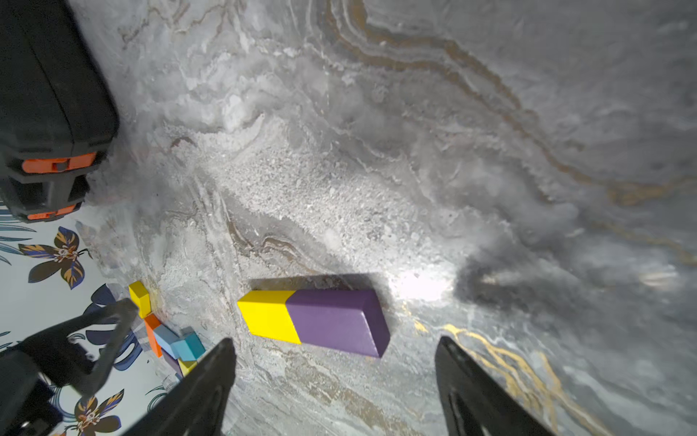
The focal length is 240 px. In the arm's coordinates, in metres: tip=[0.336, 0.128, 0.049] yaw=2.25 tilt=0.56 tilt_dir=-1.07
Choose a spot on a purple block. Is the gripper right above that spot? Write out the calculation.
Purple block: pixel (337, 318)
Going straight down, the gripper lands at: (384, 286)
Gap right in the picture ~ -0.020 m
Gap up in the picture ~ -0.016 m
Picture right, in the arm's axes = (cos(yaw), sin(yaw)) = (cos(2.25), sin(2.25)) = (-0.628, 0.778)
Picture up, in the arm's axes = (-sin(yaw), cos(yaw)) = (-0.778, -0.628)
Move = gap right * picture right + gap up * picture up = -0.020 * (-0.628, 0.778) + (-0.016) * (-0.778, -0.628) = (0.025, -0.006) m
Target = tip + move = (0.336, 0.128) + (0.025, -0.006) = (0.361, 0.122) m
Length of the move = sqrt(0.025**2 + (-0.006)**2) = 0.026 m
Lined up (within 0.02 m)? 0.026 >= 0.02, so no
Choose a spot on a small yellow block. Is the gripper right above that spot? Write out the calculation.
Small yellow block: pixel (139, 293)
Going straight down, the gripper lands at: (384, 286)
Gap right in the picture ~ -0.389 m
Gap up in the picture ~ -0.163 m
Picture right, in the arm's axes = (cos(yaw), sin(yaw)) = (cos(2.25), sin(2.25)) = (-0.628, 0.778)
Picture up, in the arm's axes = (-sin(yaw), cos(yaw)) = (-0.778, -0.628)
Move = gap right * picture right + gap up * picture up = -0.389 * (-0.628, 0.778) + (-0.163) * (-0.778, -0.628) = (0.371, -0.200) m
Target = tip + move = (0.336, 0.128) + (0.371, -0.200) = (0.707, -0.072) m
Length of the move = sqrt(0.371**2 + (-0.200)**2) = 0.421 m
Lined up (within 0.02 m)? 0.421 >= 0.02, so no
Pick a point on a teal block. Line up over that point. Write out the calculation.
Teal block: pixel (190, 348)
Going straight down, the gripper lands at: (384, 286)
Gap right in the picture ~ -0.249 m
Gap up in the picture ~ -0.184 m
Picture right, in the arm's axes = (cos(yaw), sin(yaw)) = (cos(2.25), sin(2.25)) = (-0.628, 0.778)
Picture up, in the arm's axes = (-sin(yaw), cos(yaw)) = (-0.778, -0.628)
Move = gap right * picture right + gap up * picture up = -0.249 * (-0.628, 0.778) + (-0.184) * (-0.778, -0.628) = (0.300, -0.078) m
Target = tip + move = (0.336, 0.128) + (0.300, -0.078) = (0.636, 0.050) m
Length of the move = sqrt(0.300**2 + (-0.078)**2) = 0.310 m
Lined up before the move (within 0.02 m)? 0.310 >= 0.02, so no
